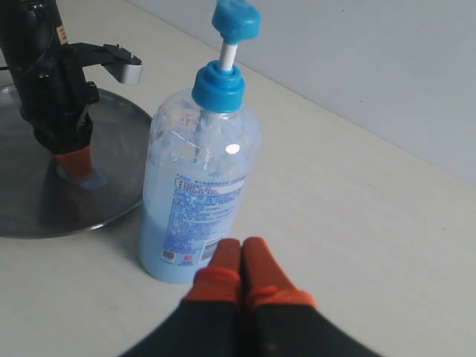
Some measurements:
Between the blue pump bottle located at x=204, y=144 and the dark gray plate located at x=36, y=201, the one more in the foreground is the blue pump bottle.
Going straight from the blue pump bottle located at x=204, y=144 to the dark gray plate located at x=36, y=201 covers 24 centimetres.
